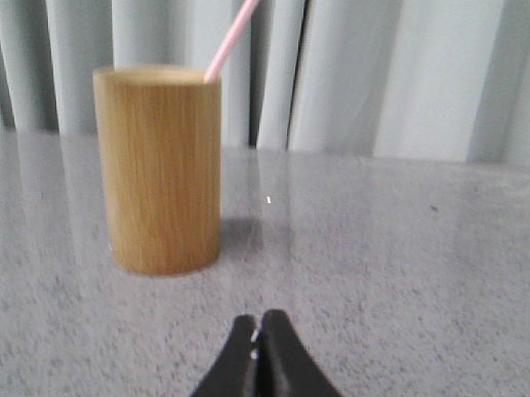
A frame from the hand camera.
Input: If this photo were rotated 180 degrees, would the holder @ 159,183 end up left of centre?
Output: no
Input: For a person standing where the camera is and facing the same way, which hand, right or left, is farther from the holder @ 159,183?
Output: right
